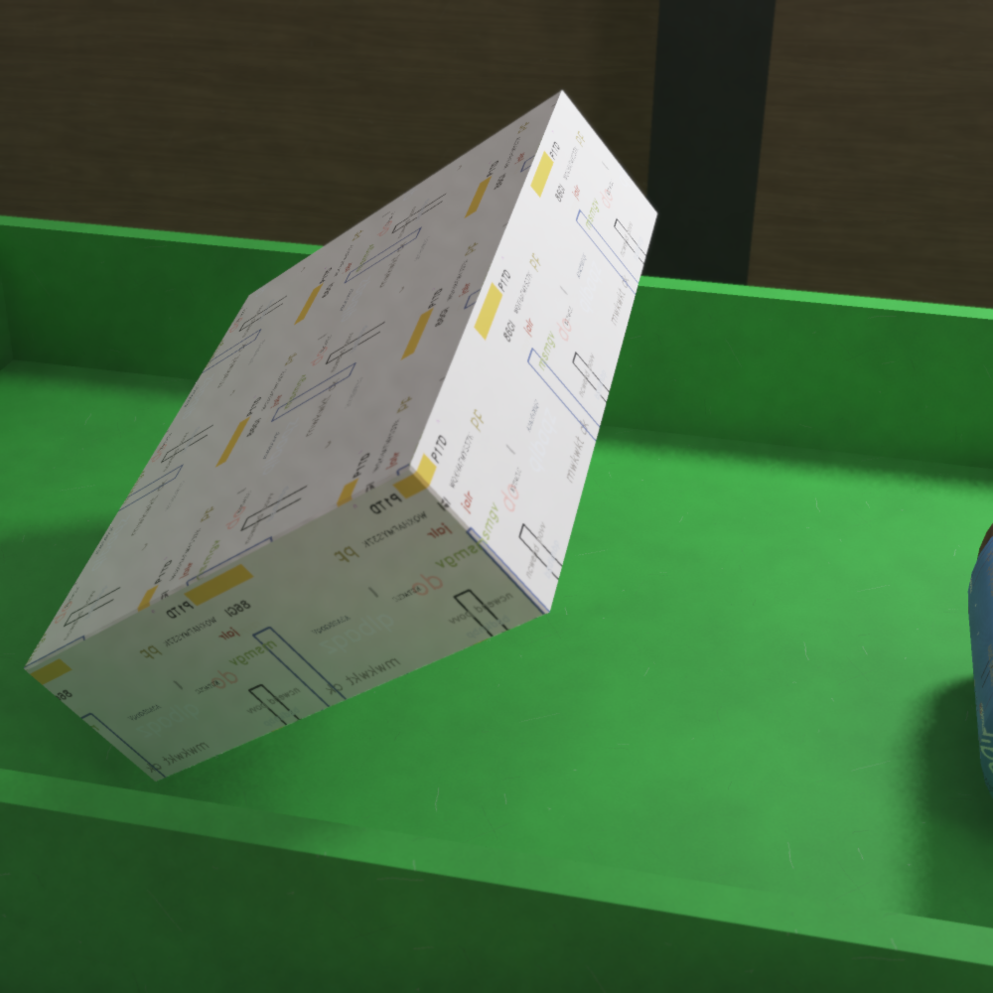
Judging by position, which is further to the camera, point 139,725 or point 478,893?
point 139,725

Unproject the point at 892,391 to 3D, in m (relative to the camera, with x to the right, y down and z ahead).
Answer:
(0.178, -0.047, 0.708)

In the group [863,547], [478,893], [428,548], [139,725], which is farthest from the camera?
[863,547]

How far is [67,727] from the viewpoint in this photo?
540 millimetres

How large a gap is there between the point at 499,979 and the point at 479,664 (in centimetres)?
19.5

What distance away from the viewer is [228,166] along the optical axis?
292.1 centimetres

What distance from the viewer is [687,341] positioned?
71.7 centimetres

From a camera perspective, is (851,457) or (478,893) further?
(851,457)

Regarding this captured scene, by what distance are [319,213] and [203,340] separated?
2.223 meters

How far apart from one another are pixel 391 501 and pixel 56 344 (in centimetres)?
44.1

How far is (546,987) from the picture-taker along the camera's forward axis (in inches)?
15.28

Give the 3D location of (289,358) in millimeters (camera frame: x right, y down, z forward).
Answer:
(-70, -46, 532)

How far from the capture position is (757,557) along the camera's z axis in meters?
0.645

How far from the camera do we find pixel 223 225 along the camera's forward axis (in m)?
2.980

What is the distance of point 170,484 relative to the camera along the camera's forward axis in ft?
1.700

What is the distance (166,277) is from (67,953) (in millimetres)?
410

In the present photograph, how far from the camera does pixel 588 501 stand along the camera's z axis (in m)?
0.683
